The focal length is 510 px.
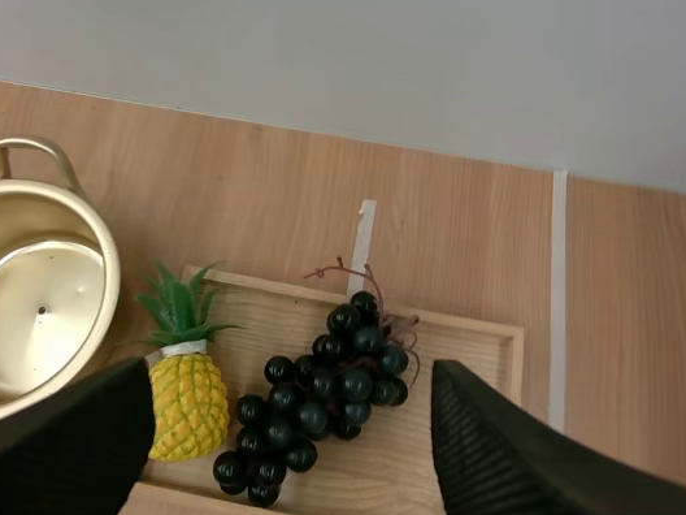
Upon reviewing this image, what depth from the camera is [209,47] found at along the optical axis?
369 millimetres

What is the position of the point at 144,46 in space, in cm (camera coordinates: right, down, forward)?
(-15.2, -16.2, 38.1)

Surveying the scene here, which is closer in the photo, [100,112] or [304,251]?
[304,251]

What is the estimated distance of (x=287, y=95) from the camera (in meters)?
0.409

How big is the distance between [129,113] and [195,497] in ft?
1.076

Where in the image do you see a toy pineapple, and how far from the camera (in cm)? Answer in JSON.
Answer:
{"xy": [187, 405], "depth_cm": 31.2}

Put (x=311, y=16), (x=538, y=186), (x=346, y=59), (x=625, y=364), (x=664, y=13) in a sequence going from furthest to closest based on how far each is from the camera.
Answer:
(x=538, y=186) > (x=625, y=364) > (x=346, y=59) > (x=311, y=16) > (x=664, y=13)

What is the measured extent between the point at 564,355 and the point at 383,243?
0.545 ft

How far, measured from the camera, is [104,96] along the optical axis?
45.8 centimetres

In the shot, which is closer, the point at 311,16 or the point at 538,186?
the point at 311,16

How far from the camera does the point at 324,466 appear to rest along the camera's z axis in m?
0.355

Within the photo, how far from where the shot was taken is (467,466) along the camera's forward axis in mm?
92

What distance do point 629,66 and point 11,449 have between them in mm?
370

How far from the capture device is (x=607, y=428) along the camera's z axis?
0.374 metres

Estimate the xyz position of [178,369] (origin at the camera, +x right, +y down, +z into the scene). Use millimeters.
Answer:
(-104, 71, 320)

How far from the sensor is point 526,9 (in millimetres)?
290

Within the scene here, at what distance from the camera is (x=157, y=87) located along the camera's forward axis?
430 millimetres

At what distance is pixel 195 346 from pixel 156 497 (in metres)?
0.101
